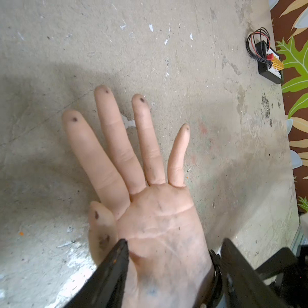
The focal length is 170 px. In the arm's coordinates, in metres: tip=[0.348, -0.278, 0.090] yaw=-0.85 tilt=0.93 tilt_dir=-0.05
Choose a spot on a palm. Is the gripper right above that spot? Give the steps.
Palm: at (158, 227)
Spot straight below the gripper: (143, 234)
Error right in the image ≈ 0.012 m
Error up in the image ≈ 0.003 m
Image right, in the arm's axes = (cos(yaw), sin(yaw)) = (cos(-0.85), sin(-0.85)) = (0.660, -0.751)
Image up, in the arm's axes = (-sin(yaw), cos(yaw)) = (0.751, 0.660)
Move = error right × image right + error up × image up = 0.012 × (0.660, -0.751) + 0.003 × (0.751, 0.660) = (0.010, -0.007) m
Goal = tip + move = (0.348, -0.278) + (0.010, -0.007) = (0.358, -0.285) m
Distance to move = √(0.010² + (-0.007)²) = 0.012 m
Lined up (within 0.02 m)? 0.012 < 0.02, so yes
